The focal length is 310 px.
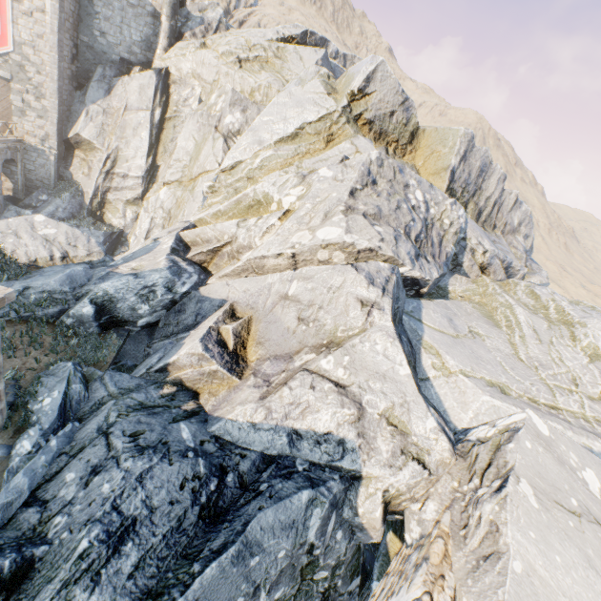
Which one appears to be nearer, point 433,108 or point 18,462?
point 18,462

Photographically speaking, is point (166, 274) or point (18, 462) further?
point (166, 274)

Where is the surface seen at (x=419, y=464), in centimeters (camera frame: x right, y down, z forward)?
(187, 258, 480)

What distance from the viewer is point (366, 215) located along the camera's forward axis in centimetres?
983

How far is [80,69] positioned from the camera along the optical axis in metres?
25.3

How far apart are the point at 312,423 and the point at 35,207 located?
30.7 m

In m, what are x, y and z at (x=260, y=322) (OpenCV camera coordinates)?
(-1.05, 0.60, 8.07)

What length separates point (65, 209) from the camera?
80.0ft

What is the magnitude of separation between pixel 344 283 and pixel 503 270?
13.6 meters

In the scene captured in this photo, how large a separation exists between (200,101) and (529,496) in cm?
2950

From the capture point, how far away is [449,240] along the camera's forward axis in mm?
13807

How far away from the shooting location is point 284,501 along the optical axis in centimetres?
433

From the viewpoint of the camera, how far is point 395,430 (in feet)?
17.2

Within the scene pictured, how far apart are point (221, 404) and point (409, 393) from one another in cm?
369

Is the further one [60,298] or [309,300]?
[60,298]

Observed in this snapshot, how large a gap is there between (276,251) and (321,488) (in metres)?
6.25

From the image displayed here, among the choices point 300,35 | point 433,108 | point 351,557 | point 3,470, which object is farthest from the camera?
point 433,108

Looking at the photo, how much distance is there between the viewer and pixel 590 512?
3.83 meters

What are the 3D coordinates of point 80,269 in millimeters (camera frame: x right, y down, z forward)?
(-7417, -1041, 10301)

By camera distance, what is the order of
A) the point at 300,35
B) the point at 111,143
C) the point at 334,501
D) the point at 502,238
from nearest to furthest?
the point at 334,501 < the point at 502,238 < the point at 111,143 < the point at 300,35

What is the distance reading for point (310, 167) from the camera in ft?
52.6

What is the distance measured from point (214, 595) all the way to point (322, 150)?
60.2 feet

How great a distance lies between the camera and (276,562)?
4105 millimetres
